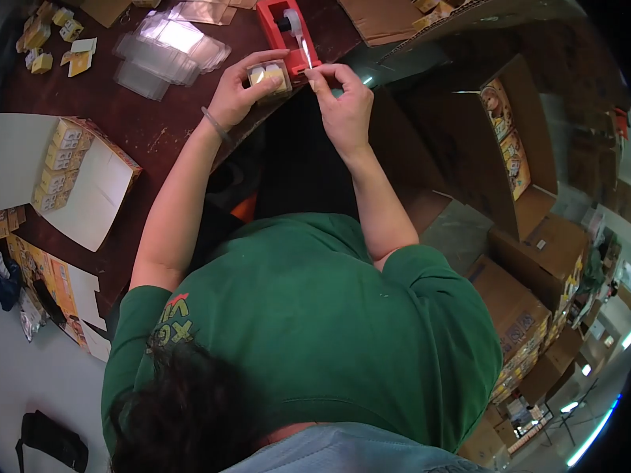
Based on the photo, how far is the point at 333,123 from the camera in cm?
27.3

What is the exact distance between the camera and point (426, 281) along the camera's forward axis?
0.808 feet

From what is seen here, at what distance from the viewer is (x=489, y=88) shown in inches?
15.60

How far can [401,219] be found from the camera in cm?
35.5

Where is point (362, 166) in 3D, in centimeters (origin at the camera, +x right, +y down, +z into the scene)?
(6.3, -9.1, 30.6)

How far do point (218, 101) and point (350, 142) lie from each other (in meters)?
0.18

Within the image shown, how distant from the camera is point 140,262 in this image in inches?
10.58

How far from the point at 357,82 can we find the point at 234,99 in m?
0.15

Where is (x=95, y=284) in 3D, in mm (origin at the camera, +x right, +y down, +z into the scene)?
(-524, 122, 397)

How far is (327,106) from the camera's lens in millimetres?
265

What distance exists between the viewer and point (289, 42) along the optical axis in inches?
10.87

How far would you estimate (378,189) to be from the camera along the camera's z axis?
325mm

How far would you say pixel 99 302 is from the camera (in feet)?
1.37

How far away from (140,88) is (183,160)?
0.20m

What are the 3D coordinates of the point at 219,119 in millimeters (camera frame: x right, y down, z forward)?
(-119, -150, 266)

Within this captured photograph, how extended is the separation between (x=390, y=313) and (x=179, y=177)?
29.2cm

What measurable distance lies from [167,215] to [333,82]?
0.904 ft
